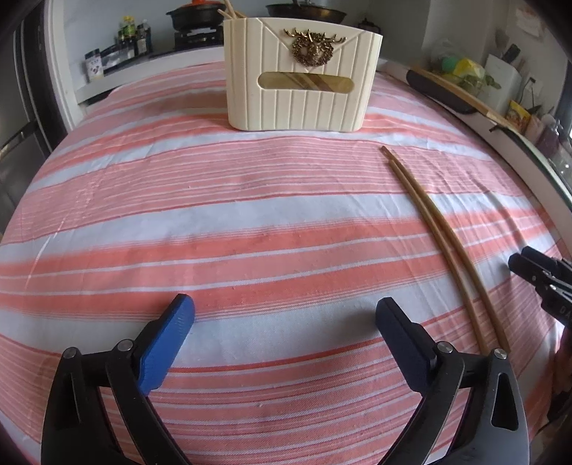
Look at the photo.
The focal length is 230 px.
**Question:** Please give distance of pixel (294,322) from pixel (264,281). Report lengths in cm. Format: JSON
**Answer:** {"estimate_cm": 2.8}

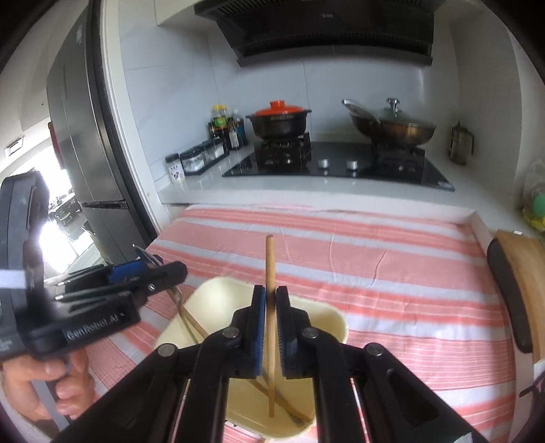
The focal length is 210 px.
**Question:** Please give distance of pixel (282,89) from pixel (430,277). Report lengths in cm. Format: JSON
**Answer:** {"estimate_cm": 98.0}

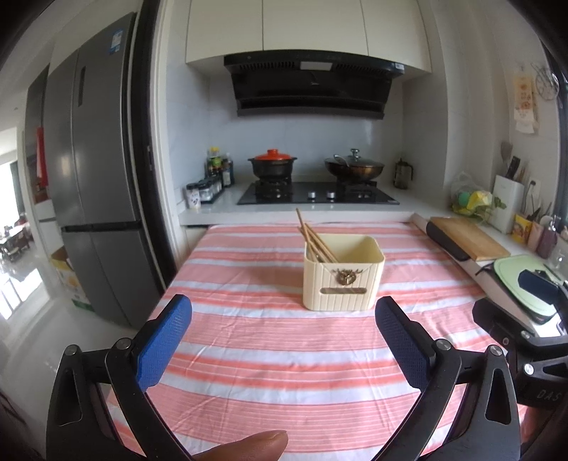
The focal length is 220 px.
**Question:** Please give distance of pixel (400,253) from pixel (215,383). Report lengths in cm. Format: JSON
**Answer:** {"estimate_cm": 62.6}

